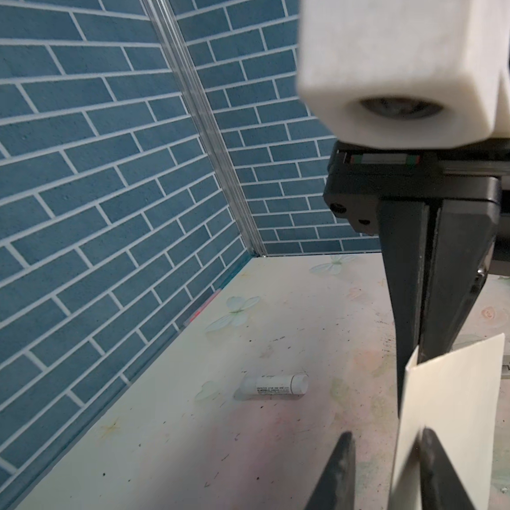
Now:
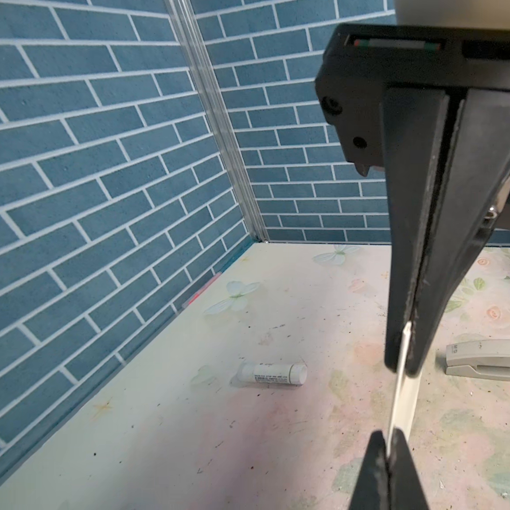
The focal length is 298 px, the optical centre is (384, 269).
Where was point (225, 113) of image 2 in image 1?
[218, 133]
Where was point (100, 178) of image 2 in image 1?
[99, 204]
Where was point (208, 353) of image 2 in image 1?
[210, 369]
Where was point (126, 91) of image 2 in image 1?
[122, 119]
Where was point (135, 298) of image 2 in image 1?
[138, 319]
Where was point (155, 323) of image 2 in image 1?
[158, 343]
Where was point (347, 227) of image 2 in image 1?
[342, 237]
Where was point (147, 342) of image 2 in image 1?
[151, 362]
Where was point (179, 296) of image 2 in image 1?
[181, 315]
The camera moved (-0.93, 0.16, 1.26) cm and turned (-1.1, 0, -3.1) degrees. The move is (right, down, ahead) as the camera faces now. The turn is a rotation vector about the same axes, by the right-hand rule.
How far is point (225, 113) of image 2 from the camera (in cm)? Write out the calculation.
In image 1: (218, 133)
Lens distortion: small, but non-square pixels can throw off triangulation
Depth ≈ 69.3 cm
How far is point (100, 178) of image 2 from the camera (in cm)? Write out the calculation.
In image 1: (99, 204)
Lens distortion: small
Without the rotation = (99, 204) rotated by (1.1, 0, 3.1) degrees = (102, 183)
Shift in y = 183 - 178 = 5 px, too small to triangulate
Depth ≈ 48.3 cm
